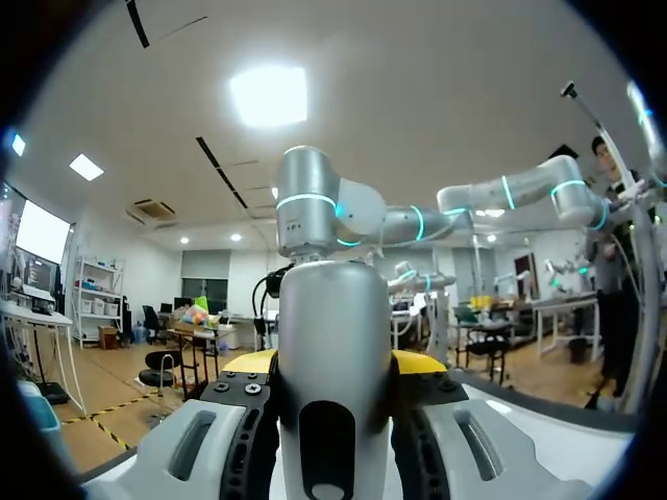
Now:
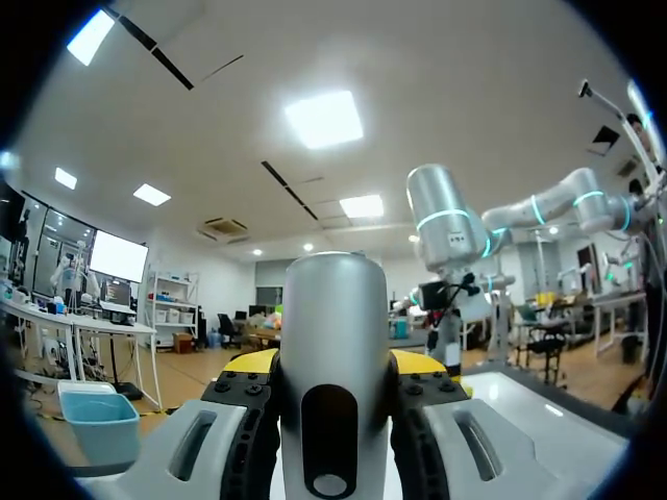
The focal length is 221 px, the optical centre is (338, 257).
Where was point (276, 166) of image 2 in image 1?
[211, 143]
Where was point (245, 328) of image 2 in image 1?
[169, 322]
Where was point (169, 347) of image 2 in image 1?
[95, 342]
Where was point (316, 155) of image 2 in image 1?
[253, 135]
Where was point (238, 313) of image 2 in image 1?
[163, 305]
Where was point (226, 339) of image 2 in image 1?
[152, 333]
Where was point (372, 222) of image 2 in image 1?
hidden
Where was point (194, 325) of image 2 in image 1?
[119, 317]
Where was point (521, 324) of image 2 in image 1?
[458, 325]
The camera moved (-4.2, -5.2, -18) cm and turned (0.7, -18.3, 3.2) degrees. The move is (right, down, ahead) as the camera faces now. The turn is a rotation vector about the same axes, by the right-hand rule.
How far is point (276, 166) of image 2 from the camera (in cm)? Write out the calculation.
In image 1: (211, 143)
Lens distortion: too large to triangulate
Estimated depth ≈ 239.7 cm
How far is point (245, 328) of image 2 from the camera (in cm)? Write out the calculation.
In image 1: (169, 322)
Lens distortion: too large to triangulate
Estimated depth ≈ 465.5 cm
